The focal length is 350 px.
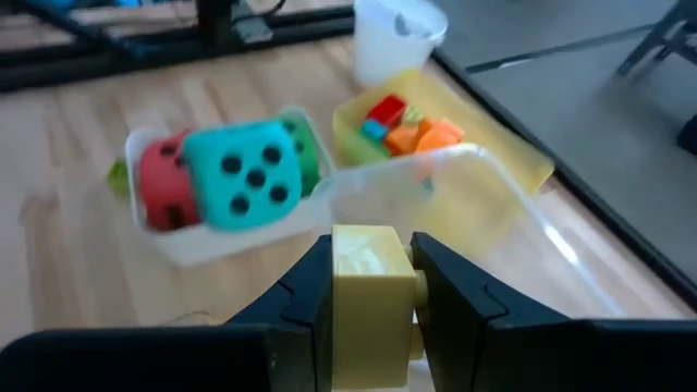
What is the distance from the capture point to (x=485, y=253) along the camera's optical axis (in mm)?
448

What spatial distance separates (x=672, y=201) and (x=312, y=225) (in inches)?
92.29

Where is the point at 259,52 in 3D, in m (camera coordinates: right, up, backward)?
(-0.152, 0.248, -0.613)

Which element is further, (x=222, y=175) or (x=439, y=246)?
(x=222, y=175)

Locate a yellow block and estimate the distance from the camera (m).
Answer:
(373, 285), 0.080 m

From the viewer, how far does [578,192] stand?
0.53 meters

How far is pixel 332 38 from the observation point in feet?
2.22

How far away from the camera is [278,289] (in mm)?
71

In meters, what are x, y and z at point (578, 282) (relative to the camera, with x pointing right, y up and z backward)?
(0.293, -0.110, -0.445)

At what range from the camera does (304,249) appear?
16.09 inches

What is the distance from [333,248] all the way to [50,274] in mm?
389

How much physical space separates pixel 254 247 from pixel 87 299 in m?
0.16

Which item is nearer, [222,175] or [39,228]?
[222,175]

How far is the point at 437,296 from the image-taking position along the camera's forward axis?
0.262ft

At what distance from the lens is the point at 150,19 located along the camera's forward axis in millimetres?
609

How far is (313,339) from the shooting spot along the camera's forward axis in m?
0.06

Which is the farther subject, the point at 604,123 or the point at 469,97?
the point at 604,123

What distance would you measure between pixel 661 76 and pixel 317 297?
3.71 meters
